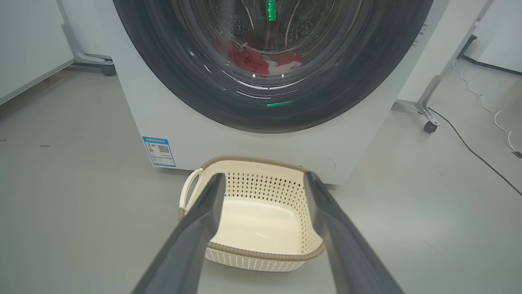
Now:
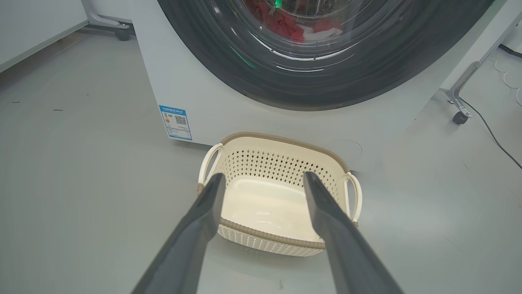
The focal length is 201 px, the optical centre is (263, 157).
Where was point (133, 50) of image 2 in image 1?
[117, 86]
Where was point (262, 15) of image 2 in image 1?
[231, 54]
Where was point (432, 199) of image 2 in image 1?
[409, 205]
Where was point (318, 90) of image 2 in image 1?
[285, 115]
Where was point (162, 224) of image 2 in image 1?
[148, 251]
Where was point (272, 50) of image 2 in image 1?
[243, 83]
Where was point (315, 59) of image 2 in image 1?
[281, 87]
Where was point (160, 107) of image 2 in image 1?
[144, 138]
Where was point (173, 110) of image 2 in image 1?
[155, 140]
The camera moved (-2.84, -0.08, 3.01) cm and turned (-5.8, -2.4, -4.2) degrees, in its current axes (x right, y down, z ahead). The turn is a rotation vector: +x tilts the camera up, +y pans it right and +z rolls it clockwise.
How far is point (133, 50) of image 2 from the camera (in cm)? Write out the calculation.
In image 1: (117, 86)
Lens distortion: small
Without the rotation = (117, 86) rotated by (5.8, 2.4, 4.2) degrees = (130, 54)
Disparity in y = 54 - 50 = 4 px, too small to triangulate
Estimated depth ~ 85.7 cm
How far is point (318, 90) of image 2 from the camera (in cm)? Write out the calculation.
In image 1: (285, 115)
Lens distortion: small
Without the rotation = (285, 115) rotated by (5.8, 2.4, 4.2) degrees = (298, 95)
Disparity in x = 298 - 318 = -20 px
Pixels from centre = 298 - 263 = 35 px
Depth = (focal length * move right - pixels from centre * move ahead) / disparity = (201 * (-2.84) - 35 * 3.01) / (-20) = (-570.84 - 105.35) / (-20) = -676.19 / (-20) = 33.8 cm
